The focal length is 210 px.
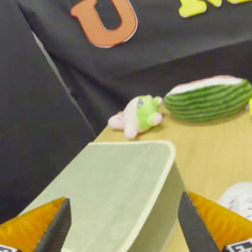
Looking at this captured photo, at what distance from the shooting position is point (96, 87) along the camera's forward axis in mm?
1082

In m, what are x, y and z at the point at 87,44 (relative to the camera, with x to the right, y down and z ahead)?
(-0.182, -0.446, 0.929)

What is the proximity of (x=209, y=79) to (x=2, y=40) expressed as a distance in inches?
39.00

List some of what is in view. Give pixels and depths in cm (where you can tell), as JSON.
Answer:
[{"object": "watermelon-slice toy", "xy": [209, 98], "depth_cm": 59.3}, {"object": "pale storage box", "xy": [113, 202]}, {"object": "small plush toy", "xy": [140, 116], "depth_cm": 74.2}]

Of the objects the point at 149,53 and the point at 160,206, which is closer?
the point at 160,206

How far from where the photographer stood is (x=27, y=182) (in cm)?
100.5

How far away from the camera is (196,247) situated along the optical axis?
0.314ft

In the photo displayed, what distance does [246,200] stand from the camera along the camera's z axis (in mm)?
344

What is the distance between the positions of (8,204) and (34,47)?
0.981 metres

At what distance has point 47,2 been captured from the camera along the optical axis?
0.824 metres

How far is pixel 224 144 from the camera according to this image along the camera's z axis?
1.768ft

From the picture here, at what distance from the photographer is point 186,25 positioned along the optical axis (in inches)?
27.31

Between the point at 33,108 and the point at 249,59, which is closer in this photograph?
the point at 249,59

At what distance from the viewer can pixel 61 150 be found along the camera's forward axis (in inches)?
45.04

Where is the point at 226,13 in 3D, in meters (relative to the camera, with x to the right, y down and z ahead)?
(0.374, -0.460, 0.597)

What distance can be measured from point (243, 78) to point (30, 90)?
3.335 feet

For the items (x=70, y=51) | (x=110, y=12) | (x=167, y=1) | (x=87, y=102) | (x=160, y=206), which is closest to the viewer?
(x=160, y=206)

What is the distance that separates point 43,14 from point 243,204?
1154mm
